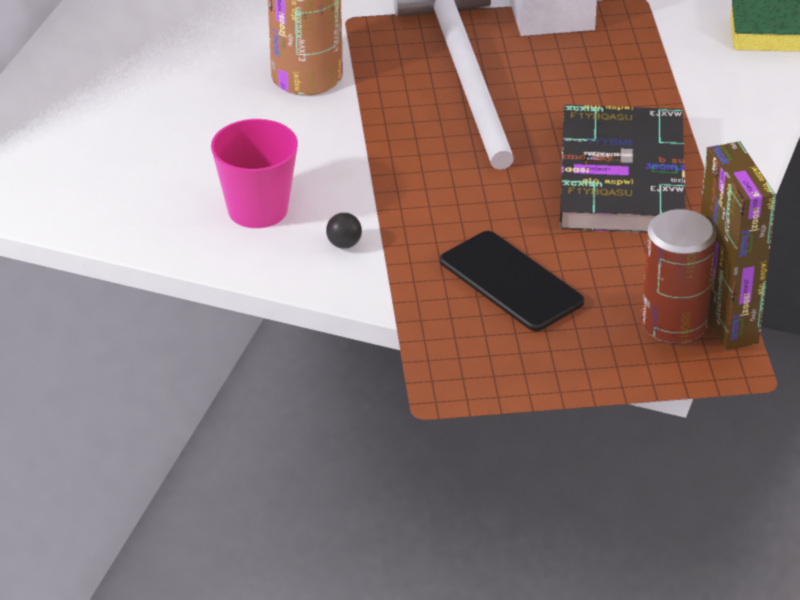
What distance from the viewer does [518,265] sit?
2.56m

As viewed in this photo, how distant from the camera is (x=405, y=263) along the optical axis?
2.57 m

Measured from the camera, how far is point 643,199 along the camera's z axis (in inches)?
102.92

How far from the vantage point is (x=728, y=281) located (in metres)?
2.42

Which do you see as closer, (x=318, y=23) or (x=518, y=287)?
(x=518, y=287)

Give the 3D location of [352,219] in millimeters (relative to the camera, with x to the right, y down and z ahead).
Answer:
(-49, -82, 2574)

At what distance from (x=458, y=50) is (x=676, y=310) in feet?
1.70

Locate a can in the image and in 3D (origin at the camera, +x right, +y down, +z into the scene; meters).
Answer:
[678, 276], at (0.267, -0.023, 2.417)

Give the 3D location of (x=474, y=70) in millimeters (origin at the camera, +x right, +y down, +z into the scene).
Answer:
(82, -254, 2790)

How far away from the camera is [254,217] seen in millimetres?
2606

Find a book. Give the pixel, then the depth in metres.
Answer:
(620, 167), 2.656 metres

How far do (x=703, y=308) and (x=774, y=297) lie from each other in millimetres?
1421

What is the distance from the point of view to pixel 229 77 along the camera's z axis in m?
2.83

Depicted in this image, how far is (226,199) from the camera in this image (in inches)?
102.77

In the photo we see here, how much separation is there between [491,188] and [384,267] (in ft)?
0.56

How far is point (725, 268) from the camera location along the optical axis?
7.957 ft

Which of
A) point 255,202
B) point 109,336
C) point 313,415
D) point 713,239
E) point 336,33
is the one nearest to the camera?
point 713,239

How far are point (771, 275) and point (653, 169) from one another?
121.4cm

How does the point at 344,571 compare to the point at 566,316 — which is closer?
the point at 566,316
